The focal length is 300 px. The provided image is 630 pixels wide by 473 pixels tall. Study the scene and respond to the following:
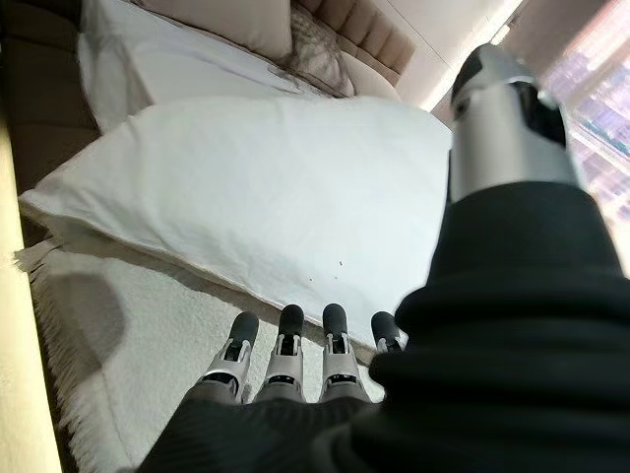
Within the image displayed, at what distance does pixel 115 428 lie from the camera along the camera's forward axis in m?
0.289

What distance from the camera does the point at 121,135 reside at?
1.295 feet

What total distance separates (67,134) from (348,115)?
22.85 inches

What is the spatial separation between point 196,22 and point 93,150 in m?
0.767

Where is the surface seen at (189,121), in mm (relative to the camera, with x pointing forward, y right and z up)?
(422, -173, 171)

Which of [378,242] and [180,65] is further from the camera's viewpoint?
[180,65]

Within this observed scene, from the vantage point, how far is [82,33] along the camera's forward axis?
0.818 metres

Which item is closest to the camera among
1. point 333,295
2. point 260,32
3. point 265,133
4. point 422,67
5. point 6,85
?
point 333,295

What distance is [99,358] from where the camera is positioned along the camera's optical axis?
0.323m

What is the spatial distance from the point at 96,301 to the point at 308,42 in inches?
49.07

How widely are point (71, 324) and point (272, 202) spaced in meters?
0.278

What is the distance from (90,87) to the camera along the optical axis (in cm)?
67.9

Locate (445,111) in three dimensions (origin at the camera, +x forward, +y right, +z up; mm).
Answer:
(2724, 1224, 1187)

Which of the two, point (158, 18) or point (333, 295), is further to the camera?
point (158, 18)

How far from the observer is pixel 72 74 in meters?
0.710

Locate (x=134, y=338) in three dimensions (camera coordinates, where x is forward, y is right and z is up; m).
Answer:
(0.325, -0.193, -0.106)

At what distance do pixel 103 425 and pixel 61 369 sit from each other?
101 millimetres

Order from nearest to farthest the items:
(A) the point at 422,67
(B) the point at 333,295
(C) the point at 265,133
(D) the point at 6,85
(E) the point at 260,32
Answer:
(B) the point at 333,295 < (C) the point at 265,133 < (D) the point at 6,85 < (E) the point at 260,32 < (A) the point at 422,67

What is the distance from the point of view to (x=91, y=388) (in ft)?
1.028

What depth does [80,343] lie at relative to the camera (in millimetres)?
338

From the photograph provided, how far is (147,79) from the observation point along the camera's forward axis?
1.939 ft

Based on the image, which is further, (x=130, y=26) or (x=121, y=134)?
(x=130, y=26)

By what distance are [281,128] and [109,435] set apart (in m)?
0.442
